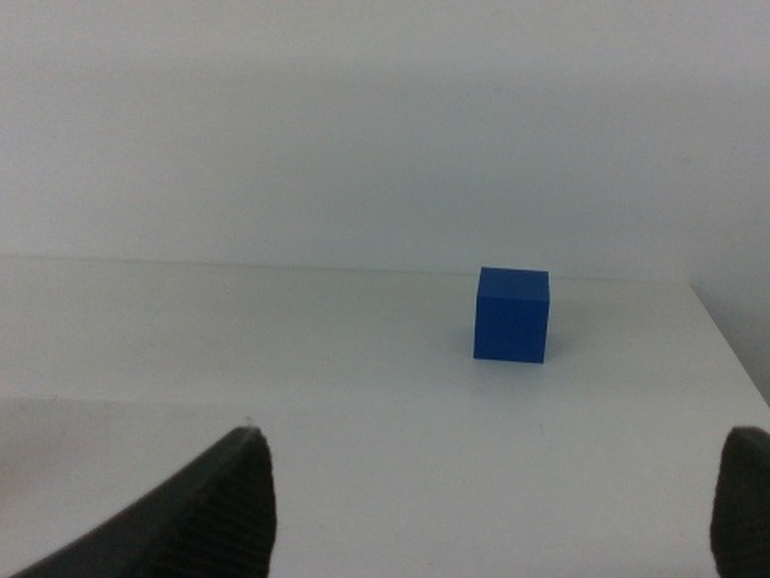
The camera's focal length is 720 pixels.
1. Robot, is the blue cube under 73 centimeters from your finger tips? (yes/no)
Yes
